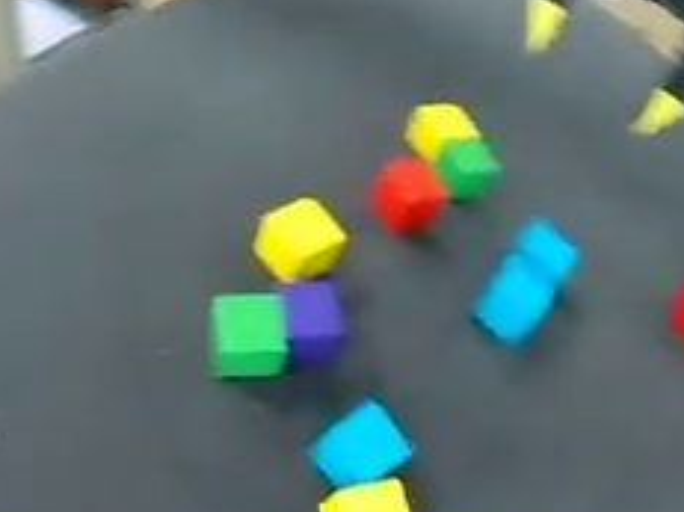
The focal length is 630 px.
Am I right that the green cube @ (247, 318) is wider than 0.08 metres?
no
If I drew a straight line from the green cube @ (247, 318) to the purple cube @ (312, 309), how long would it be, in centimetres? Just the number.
3.2
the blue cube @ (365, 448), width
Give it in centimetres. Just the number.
3.9
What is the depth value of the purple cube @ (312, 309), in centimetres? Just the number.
30.1
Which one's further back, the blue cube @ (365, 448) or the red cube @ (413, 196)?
red cube
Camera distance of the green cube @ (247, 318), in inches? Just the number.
11.5
